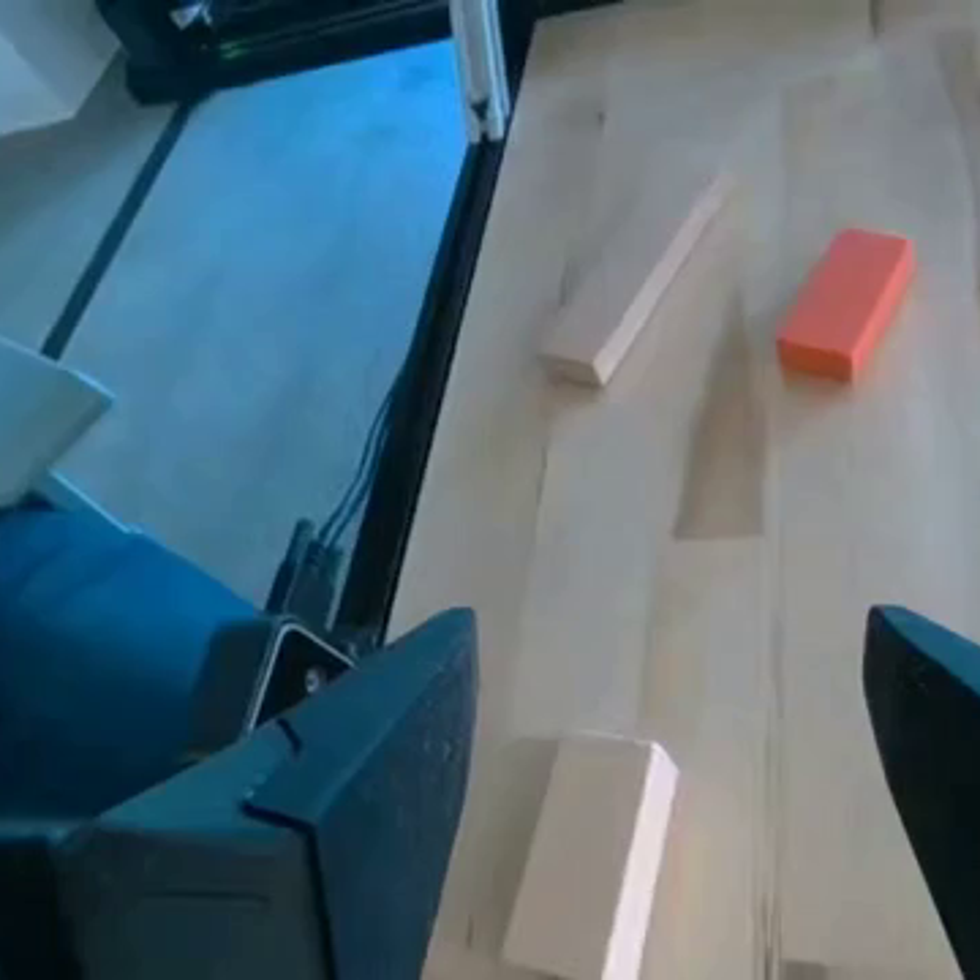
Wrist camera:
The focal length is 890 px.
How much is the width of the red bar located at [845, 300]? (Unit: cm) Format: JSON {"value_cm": 3.4}
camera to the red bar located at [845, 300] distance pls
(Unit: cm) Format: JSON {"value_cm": 32.2}
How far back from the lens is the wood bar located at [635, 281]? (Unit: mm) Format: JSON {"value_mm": 364}
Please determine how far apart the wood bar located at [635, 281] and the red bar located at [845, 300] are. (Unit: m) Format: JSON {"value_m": 0.087}
